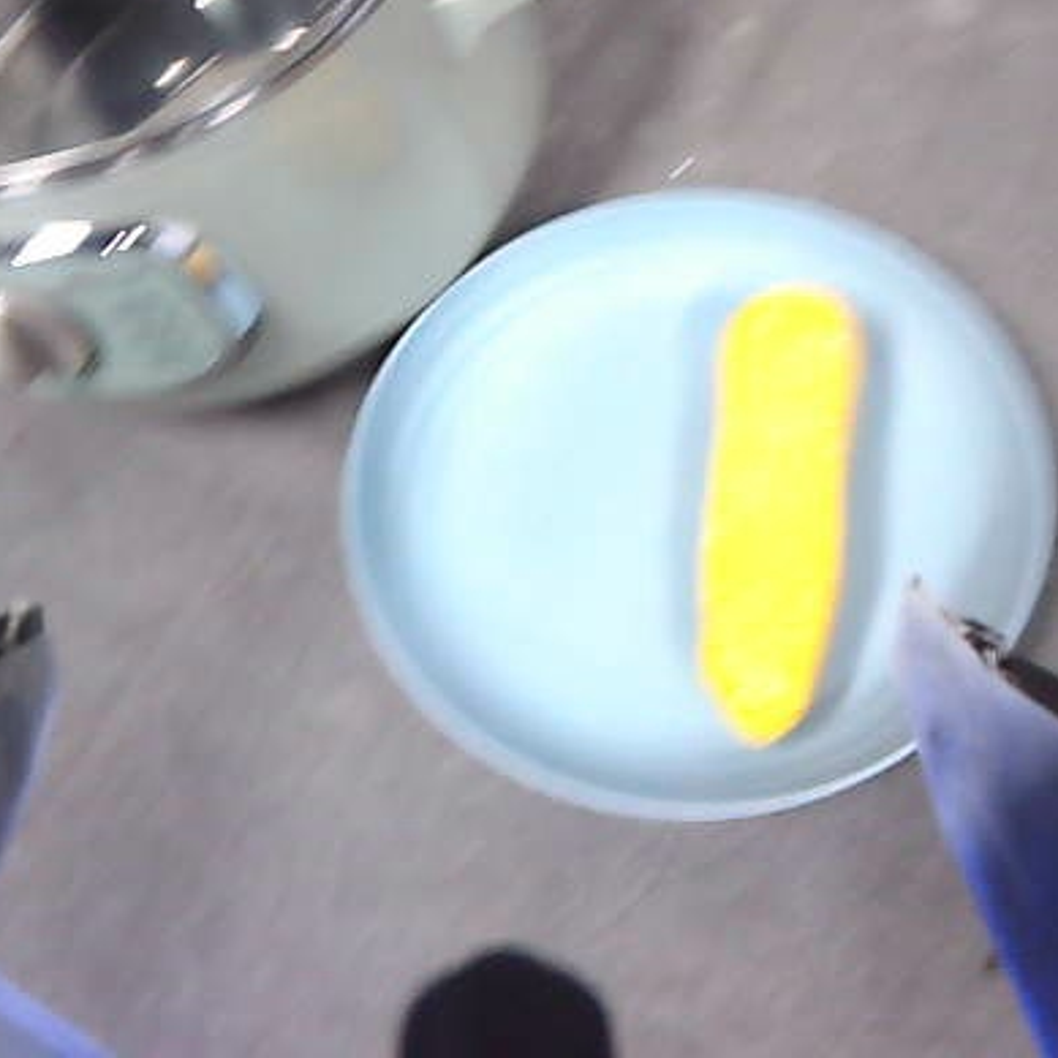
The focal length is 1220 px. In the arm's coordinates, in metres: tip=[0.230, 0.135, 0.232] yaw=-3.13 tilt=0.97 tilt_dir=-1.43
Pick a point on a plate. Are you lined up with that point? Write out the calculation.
Plate: pixel (523, 490)
Going straight down, the gripper lands at: (637, 973)
Offset right in the picture ≈ -0.026 m
Offset up in the picture ≈ 0.136 m
Picture right, in the arm's axes = (cos(yaw), sin(yaw)) = (cos(-3.13), sin(-3.13)) = (-1.000, -0.012)
Picture up, in the arm's axes = (-sin(yaw), cos(yaw)) = (0.012, -1.000)
Move = offset right · picture right + offset up · picture up = -0.026 · (-1.000, -0.012) + 0.136 · (0.012, -1.000) = (0.028, -0.136) m
Target = tip + move = (0.230, 0.135) + (0.028, -0.136) = (0.258, -0.001) m
Distance to move = √(0.028² + (-0.136)²) = 0.139 m
Lined up (within 0.02 m)? 0.139 ≥ 0.02, so no
